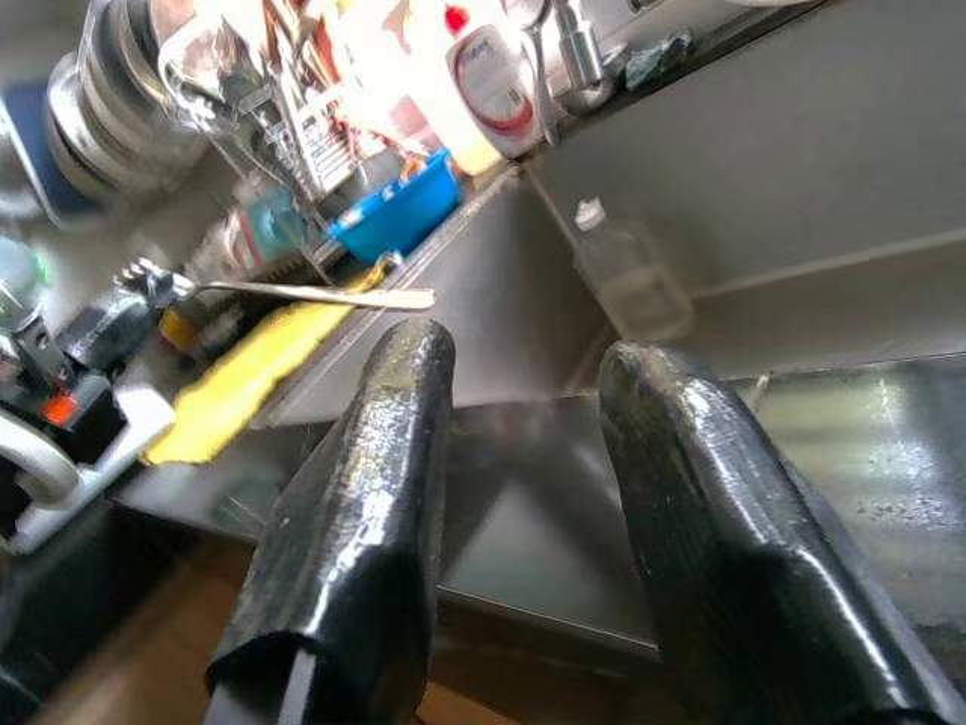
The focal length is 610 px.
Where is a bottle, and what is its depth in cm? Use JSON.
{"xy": [636, 287], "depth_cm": 59.7}
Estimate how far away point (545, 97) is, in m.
0.604
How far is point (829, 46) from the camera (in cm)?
44.0
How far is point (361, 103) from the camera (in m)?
0.759
